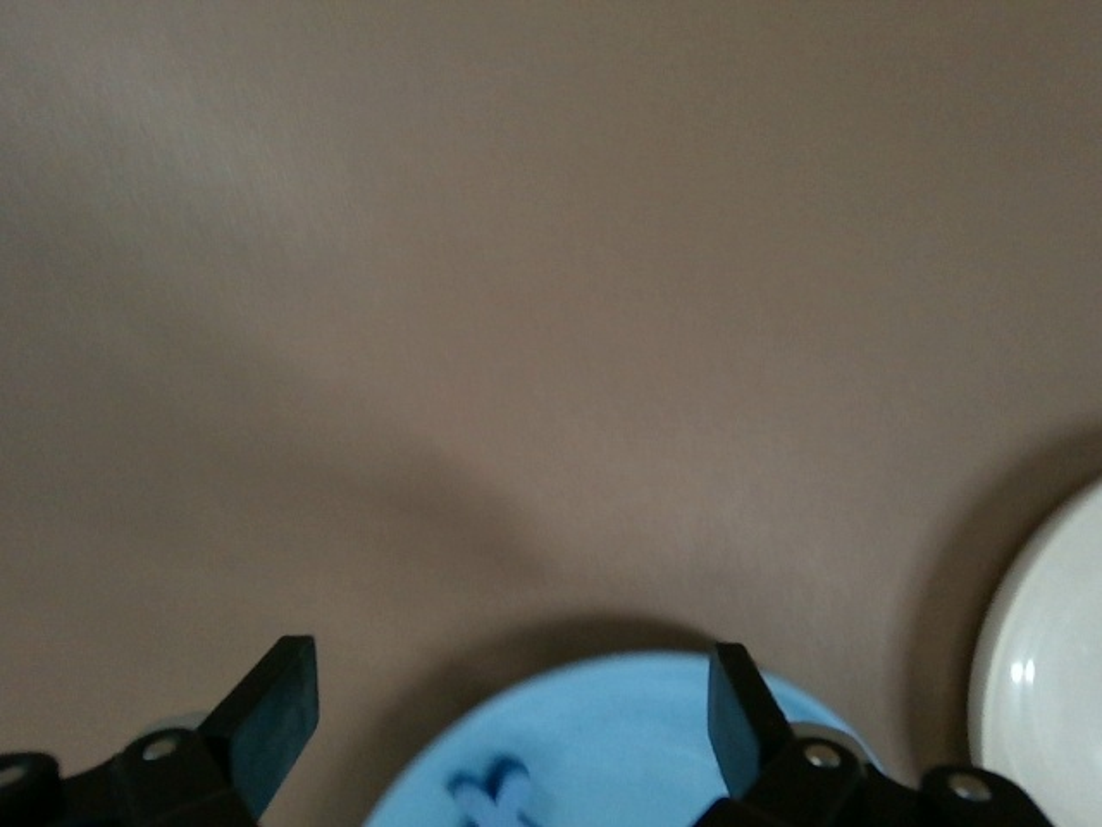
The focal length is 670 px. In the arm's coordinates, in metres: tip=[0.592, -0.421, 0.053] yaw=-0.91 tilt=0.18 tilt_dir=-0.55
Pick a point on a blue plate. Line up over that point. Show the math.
Blue plate: pixel (655, 733)
Spot straight below the gripper: (496, 601)
Gap right in the picture: about 0.053 m
Gap up in the picture: about -0.048 m
Picture right, in the arm's axes = (cos(yaw), sin(yaw)) = (cos(-0.91), sin(-0.91)) = (0.614, -0.790)
Picture up, in the arm's axes = (-sin(yaw), cos(yaw)) = (0.790, 0.614)
Move = gap right * picture right + gap up * picture up = 0.053 * (0.614, -0.790) + (-0.048) * (0.790, 0.614) = (-0.005, -0.071) m
Target = tip + move = (0.592, -0.421) + (-0.005, -0.071) = (0.587, -0.492) m
Distance to move = sqrt((-0.005)^2 + (-0.071)^2) = 0.071 m
Lined up before moving (within 0.02 m)? 0.071 >= 0.02, so no
